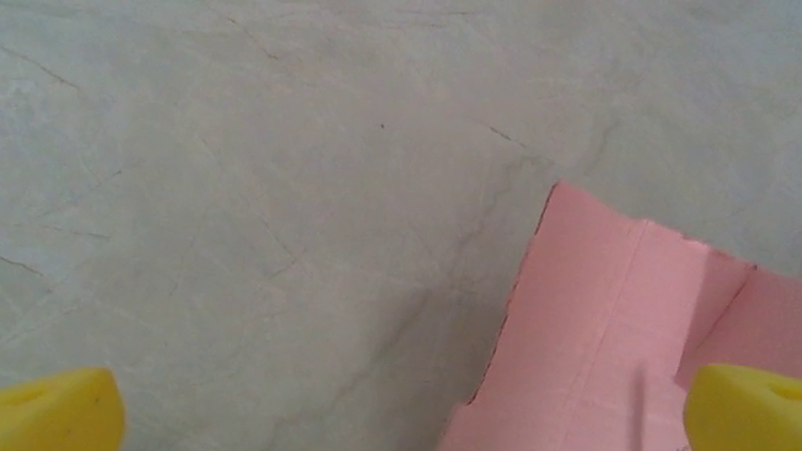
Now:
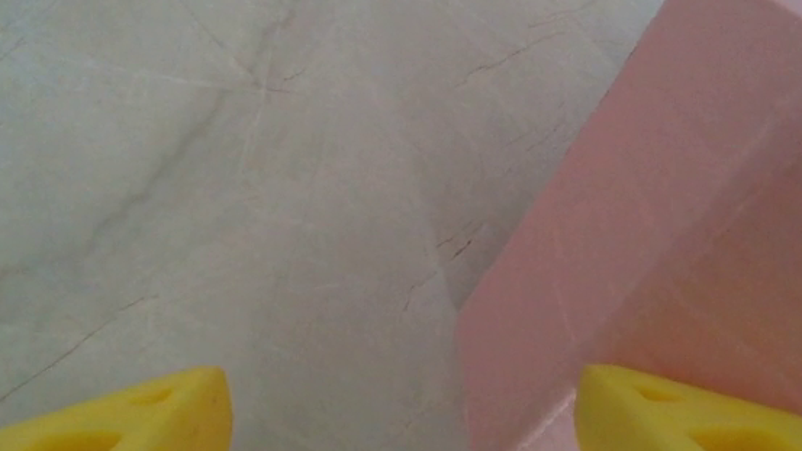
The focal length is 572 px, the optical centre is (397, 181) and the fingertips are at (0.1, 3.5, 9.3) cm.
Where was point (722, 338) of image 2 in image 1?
out of view
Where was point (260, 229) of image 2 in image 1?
[443, 408]
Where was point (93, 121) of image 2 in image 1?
[342, 311]
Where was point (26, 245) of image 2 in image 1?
[294, 403]
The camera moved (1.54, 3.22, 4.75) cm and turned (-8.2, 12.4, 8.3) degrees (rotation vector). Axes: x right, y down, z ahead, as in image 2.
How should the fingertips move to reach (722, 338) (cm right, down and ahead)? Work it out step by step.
Same point in image 1: out of view, so can't triangulate
Depth by eye ~ 8.0 cm
Right of the camera = (x - centre x) * depth / focal length = (722 - 397) * 8.0 / 572 = 4.5 cm
Down from the camera = (y - centre y) * depth / focal length = (338 - 181) * 8.0 / 572 = 2.2 cm
From the fingertips = (right, down, depth) - fingertips = (4.5, 2.2, 8.0) - (0.1, 3.5, 9.3) = (4.4, -1.3, -1.3) cm
Between the fingers? maybe
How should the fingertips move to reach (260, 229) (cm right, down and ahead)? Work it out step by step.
Same point in image 1: (443, 408)
Lens distortion: small
Without the rotation = (443, 408) rotated by (8.2, -12.4, -8.3) degrees = (345, 318)
Disparity in y = 318 - 229 = 89 px
Pixels from centre = 318 - 181 = 137 px
Depth = (focal length * move down - pixels from centre * move ahead) / disparity = (572 * 3.22 - 137 * 4.75) / 89 = (1841.84 - 650.75) / 89 = 1191.09 / 89 = 13.4 cm
Right of the camera = (x - centre x) * depth / focal length = (260 - 397) * 13.4 / 572 = -3.2 cm
Down from the camera = (y - centre y) * depth / focal length = (229 - 181) * 13.4 / 572 = 1.1 cm
From the fingertips = (right, down, depth) - fingertips = (-3.2, 1.1, 13.4) - (0.1, 3.5, 9.3) = (-3.3, -2.4, 4.1) cm
Between the fingers? no
